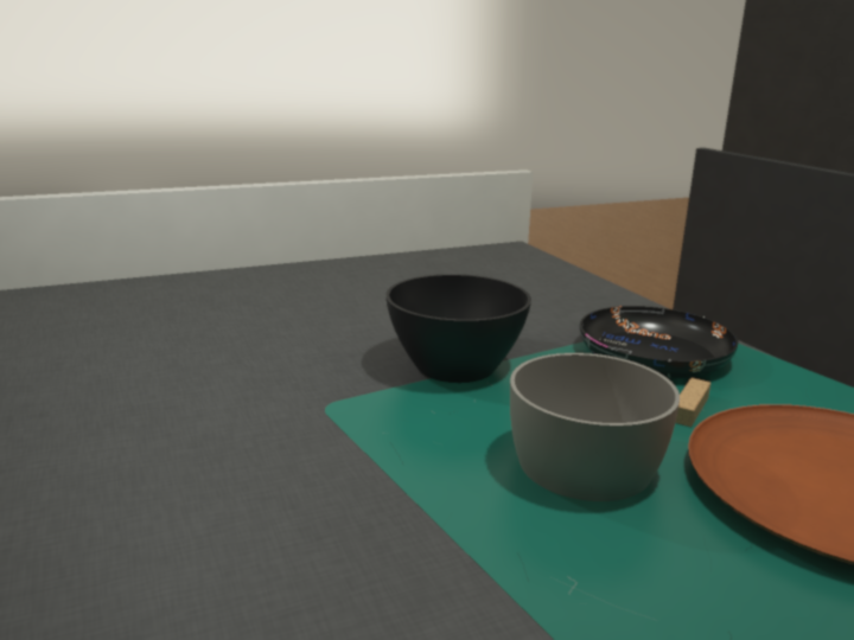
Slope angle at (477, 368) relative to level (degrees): 60
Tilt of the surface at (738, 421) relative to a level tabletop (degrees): 23
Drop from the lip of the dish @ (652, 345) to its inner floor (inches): 1
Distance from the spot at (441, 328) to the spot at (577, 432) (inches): 7
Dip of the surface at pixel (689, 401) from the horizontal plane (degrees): 1
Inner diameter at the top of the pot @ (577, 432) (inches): 4
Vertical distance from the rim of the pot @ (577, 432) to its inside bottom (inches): 2
